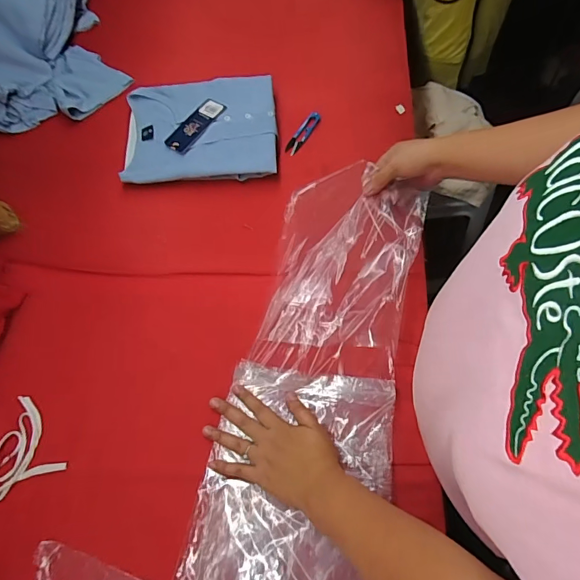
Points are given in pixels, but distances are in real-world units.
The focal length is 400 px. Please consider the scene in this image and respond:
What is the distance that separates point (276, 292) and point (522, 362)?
1.380 feet

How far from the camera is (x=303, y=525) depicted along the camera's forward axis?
1.605 feet

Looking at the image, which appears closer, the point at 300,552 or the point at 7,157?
the point at 300,552

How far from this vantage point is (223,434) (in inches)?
21.38

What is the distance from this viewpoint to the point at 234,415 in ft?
1.801

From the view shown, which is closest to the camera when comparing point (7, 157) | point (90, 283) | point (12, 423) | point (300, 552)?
point (300, 552)

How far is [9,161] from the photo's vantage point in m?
0.743

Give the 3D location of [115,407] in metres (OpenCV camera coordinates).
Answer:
(-0.243, 0.167, 0.594)

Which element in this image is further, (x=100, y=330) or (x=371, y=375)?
(x=100, y=330)

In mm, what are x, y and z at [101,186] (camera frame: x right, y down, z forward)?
(-316, -177, 725)

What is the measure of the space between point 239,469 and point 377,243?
375mm

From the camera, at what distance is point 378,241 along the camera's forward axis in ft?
1.989

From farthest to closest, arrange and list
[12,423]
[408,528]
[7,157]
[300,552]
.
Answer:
[7,157] > [12,423] > [300,552] > [408,528]

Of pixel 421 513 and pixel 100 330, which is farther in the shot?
pixel 100 330

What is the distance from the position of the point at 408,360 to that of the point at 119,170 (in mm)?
581

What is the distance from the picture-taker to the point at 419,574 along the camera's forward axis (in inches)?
12.26

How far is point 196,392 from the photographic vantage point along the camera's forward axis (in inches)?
23.55

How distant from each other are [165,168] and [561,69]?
1567mm

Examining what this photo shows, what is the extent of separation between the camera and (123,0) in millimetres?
936

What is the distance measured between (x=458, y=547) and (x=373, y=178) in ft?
1.642

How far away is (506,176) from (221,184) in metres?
0.449

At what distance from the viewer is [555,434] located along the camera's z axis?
17.7 cm

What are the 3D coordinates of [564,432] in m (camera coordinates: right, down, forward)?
(0.129, 0.067, 0.174)
